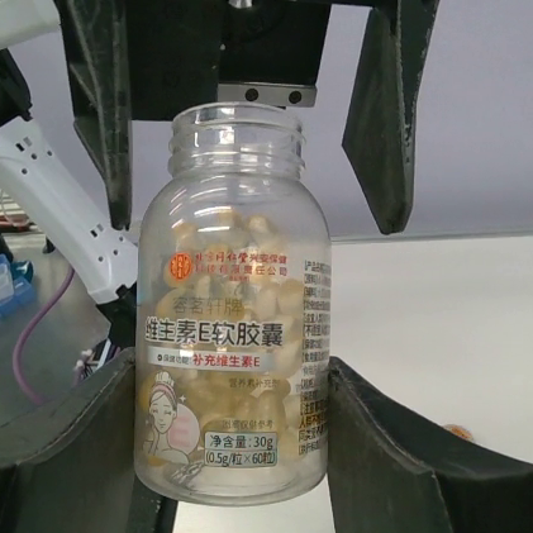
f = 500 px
Is the vial small enough across to fit a 20 mm opening? Return JSON.
=> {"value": false}
I'm curious how long the vial is. I need it in mm. Return JSON.
=> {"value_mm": 91}
Could you estimate how far the vial is from the camera? I need it in mm. Return JSON.
=> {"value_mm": 109}
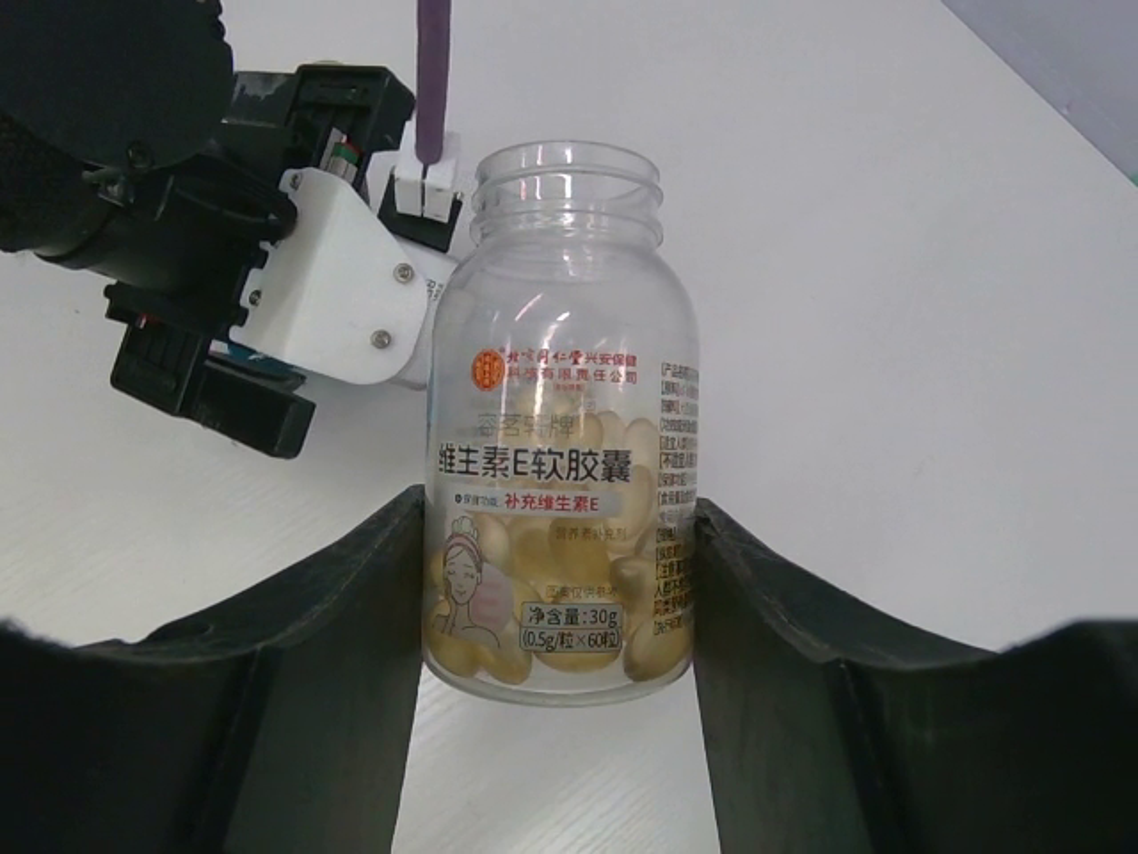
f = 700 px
Could you estimate how far the vial is from the camera? I need it in mm. Return JSON.
=> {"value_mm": 107}
